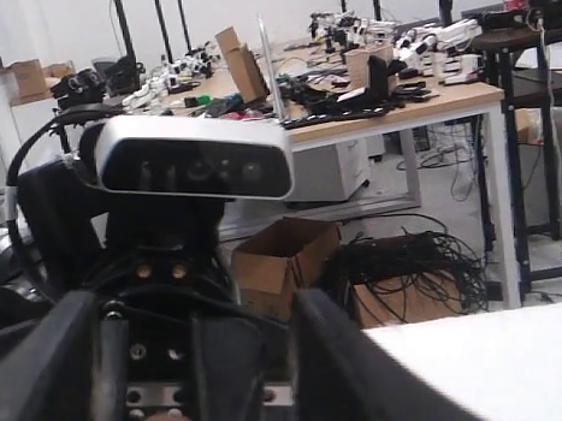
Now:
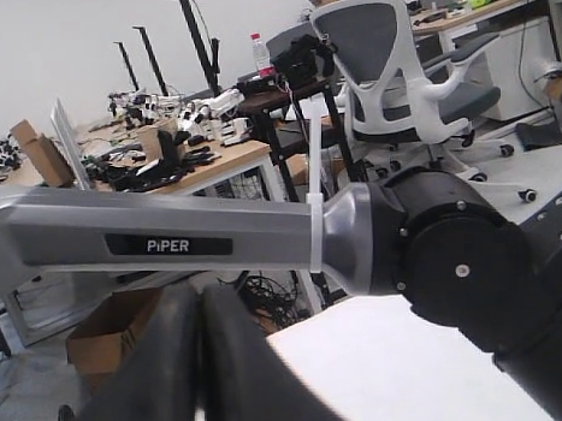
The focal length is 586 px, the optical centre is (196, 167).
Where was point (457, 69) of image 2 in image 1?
out of view
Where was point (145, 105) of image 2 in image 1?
[352, 28]
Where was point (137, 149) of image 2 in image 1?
[338, 75]
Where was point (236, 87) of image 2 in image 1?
[474, 17]
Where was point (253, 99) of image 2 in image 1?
[491, 34]
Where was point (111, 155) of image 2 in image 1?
[309, 77]
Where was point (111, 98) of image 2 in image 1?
[313, 17]
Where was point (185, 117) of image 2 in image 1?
[404, 45]
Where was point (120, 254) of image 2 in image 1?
moved
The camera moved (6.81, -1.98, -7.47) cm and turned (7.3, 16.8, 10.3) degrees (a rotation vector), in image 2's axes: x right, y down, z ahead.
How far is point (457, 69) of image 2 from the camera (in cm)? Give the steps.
In image 1: out of view, so can't triangulate
Depth by eye ≈ 240.4 cm
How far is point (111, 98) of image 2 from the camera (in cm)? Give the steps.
In image 1: (313, 17)
Lens distortion: small
Corrected for the turn = (313, 17) rotated by (-7.3, -16.8, -10.3) degrees = (118, 93)
Disparity in x = 118 - 111 = 7 px, too small to triangulate
Depth by eye ≈ 478.2 cm
